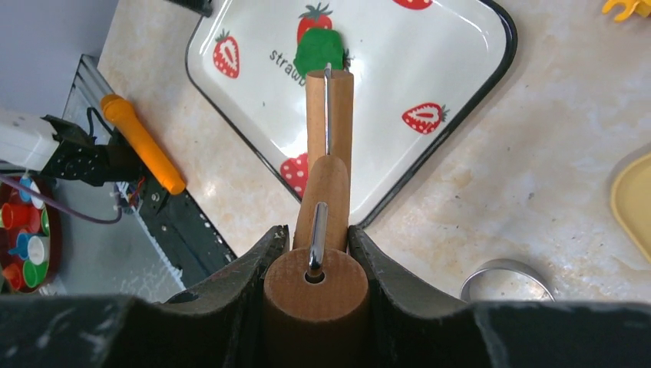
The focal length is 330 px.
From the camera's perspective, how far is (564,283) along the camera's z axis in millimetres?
271

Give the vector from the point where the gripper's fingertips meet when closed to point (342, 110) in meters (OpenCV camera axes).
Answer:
(0.014, -0.066, 0.050)

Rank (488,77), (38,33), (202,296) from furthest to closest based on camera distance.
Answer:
(38,33)
(488,77)
(202,296)

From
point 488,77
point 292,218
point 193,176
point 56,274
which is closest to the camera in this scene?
point 488,77

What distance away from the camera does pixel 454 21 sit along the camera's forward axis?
308 mm

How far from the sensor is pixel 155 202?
1.838 feet

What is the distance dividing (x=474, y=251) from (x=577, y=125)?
134 millimetres

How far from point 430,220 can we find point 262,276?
0.875 ft

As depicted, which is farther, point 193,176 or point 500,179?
point 193,176

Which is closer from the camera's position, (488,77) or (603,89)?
(603,89)

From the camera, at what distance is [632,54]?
0.245m

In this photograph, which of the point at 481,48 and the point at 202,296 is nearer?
the point at 202,296

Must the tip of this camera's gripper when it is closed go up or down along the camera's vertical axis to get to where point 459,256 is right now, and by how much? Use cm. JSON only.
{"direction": "down", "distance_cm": 4.6}

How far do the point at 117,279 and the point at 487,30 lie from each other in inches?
28.38

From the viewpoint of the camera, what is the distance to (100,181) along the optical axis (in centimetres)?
51.9

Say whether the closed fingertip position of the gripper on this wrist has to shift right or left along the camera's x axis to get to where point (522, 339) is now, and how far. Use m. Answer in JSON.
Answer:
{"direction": "right", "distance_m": 0.023}

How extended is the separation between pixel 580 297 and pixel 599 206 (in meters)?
0.075

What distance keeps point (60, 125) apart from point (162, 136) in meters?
0.136

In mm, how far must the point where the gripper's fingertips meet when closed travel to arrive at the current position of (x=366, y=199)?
218

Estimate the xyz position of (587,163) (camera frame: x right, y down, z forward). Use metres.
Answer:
(0.208, -0.018, 0.261)

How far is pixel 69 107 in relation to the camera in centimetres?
72.8

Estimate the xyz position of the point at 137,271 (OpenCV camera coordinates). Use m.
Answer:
(-0.342, 0.154, 0.597)

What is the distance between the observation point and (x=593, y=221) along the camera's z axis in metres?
0.260

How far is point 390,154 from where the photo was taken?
0.346 metres

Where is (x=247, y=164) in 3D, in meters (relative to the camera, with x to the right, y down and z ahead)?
(-0.107, -0.030, 0.454)

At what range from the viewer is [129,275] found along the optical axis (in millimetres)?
611

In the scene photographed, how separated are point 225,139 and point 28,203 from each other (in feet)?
2.177
